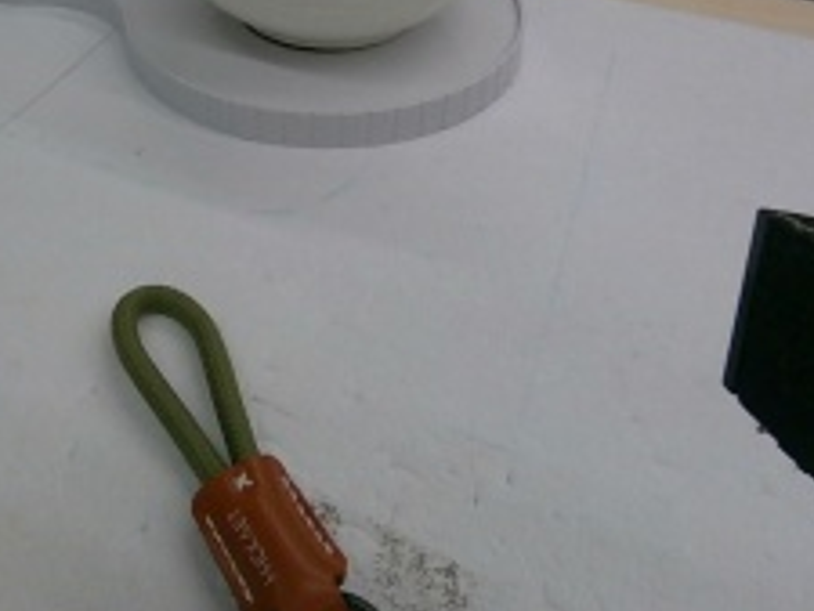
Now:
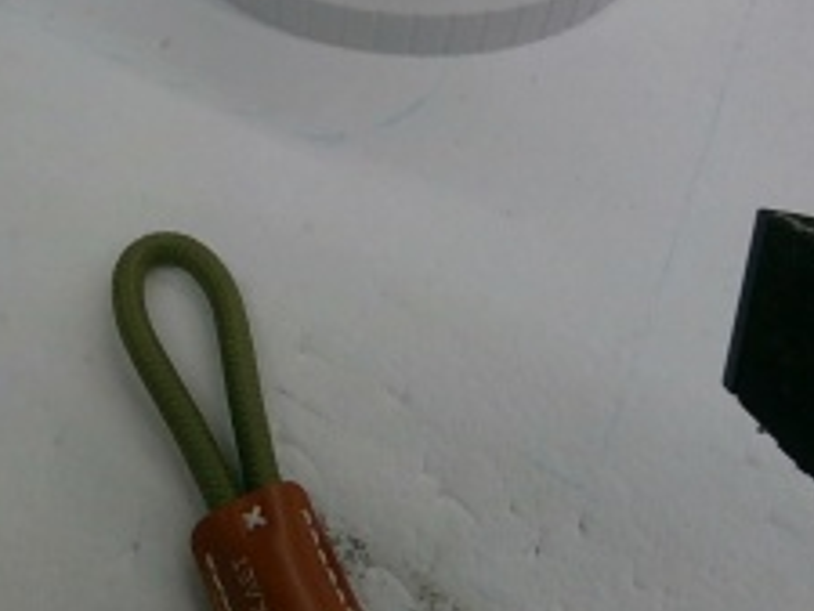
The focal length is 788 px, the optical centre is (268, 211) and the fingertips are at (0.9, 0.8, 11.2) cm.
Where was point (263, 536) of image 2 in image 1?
[251, 493]
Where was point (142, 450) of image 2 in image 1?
[145, 454]
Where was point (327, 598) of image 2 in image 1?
[306, 537]
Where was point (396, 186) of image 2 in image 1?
[336, 243]
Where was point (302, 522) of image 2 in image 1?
[281, 485]
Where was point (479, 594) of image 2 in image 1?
[431, 536]
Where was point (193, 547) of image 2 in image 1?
[193, 513]
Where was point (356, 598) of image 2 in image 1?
[330, 536]
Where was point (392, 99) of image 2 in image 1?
[327, 181]
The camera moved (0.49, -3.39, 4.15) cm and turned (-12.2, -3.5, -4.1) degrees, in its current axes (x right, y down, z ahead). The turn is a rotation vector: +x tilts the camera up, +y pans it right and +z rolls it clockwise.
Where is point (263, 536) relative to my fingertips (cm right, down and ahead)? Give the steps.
In image 1: (251, 493)
Lens distortion: small
Corrected for the turn = (251, 493) rotated by (12.2, 3.5, 4.1) degrees = (286, 315)
Shift in y = 315 - 536 = -221 px
Pixels from centre = 315 - 211 = 104 px
Depth = (focal length * move down - pixels from centre * move ahead) / shift = (788 * (-3.39) - 104 * 4.15) / (-221) = (-2671.32 - 431.6) / (-221) = -3102.92 / (-221) = 14.0 cm
Right of the camera = (x - centre x) * depth / focal length = (263 - 268) * 14.0 / 788 = -0.1 cm
Down from the camera = (y - centre y) * depth / focal length = (536 - 211) * 14.0 / 788 = 5.8 cm
Offset = (right, down, depth) - fingertips = (-0.1, 5.8, 14.0) - (0.9, 0.8, 11.2) = (-1.0, 5.0, 2.8) cm
Is that point where the fingertips would close? no
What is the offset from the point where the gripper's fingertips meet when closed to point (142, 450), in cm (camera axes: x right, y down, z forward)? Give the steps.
In image 1: (145, 454)
Lens distortion: small
Corrected for the turn = (145, 454) rotated by (12.2, 3.5, 4.1) degrees = (188, 271)
Shift in y = 271 - 450 = -179 px
Pixels from centre = 271 - 211 = 60 px
Depth = (focal length * move down - pixels from centre * move ahead) / shift = (788 * (-3.39) - 60 * 4.15) / (-179) = (-2671.32 - 249) / (-179) = -2920.32 / (-179) = 16.3 cm
Right of the camera = (x - centre x) * depth / focal length = (142 - 268) * 16.3 / 788 = -2.6 cm
Down from the camera = (y - centre y) * depth / focal length = (450 - 211) * 16.3 / 788 = 4.9 cm
Offset = (right, down, depth) - fingertips = (-2.6, 4.9, 16.3) - (0.9, 0.8, 11.2) = (-3.5, 4.1, 5.1) cm
Is that point where the fingertips would close? no
